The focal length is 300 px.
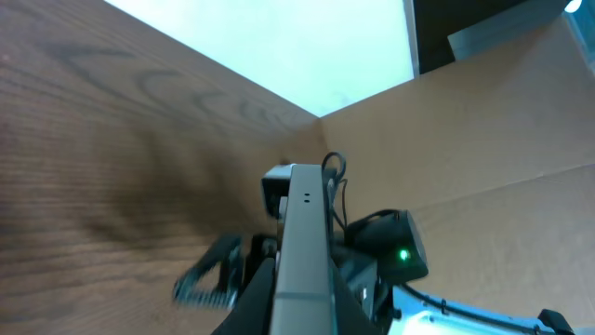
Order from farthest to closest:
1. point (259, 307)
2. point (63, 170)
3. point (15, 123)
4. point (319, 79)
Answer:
1. point (319, 79)
2. point (63, 170)
3. point (15, 123)
4. point (259, 307)

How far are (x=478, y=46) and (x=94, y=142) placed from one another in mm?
1031

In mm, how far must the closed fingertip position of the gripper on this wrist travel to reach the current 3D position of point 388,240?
223

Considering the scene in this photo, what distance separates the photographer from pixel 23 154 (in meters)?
0.251

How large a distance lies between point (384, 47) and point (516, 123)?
46.1cm

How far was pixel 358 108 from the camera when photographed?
107.3cm

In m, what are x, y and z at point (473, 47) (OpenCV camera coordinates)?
(0.534, -0.370, 0.921)

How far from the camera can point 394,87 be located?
1021 millimetres

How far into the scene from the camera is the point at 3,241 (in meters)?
0.223

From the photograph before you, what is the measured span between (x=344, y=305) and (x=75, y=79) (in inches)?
14.54

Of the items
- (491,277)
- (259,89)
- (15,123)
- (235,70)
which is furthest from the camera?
(491,277)

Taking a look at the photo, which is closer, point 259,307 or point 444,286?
point 259,307

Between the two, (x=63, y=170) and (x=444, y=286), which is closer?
(x=63, y=170)

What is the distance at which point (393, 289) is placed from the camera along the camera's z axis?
339mm

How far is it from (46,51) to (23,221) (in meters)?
0.170

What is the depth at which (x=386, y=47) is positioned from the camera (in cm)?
74.4

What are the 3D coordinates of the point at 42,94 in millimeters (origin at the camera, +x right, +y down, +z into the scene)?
(-240, -68, 278)

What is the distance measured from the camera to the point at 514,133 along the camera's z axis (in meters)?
0.859

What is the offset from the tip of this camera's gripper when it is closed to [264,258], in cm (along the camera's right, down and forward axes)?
(-3.2, 4.9, 18.2)

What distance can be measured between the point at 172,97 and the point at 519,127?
913 mm

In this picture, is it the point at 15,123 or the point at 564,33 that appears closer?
the point at 15,123

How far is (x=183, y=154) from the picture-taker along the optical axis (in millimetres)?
426

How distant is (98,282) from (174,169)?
164 millimetres

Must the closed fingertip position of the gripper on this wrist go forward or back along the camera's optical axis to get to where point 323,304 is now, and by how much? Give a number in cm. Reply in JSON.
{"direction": "back", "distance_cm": 2.7}

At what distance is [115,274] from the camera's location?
28.8 centimetres

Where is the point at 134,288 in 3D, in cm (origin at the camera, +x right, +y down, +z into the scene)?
(-16.6, 12.1, 30.0)

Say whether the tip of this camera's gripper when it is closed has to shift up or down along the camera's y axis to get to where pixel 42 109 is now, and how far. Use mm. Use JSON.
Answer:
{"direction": "up", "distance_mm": 88}
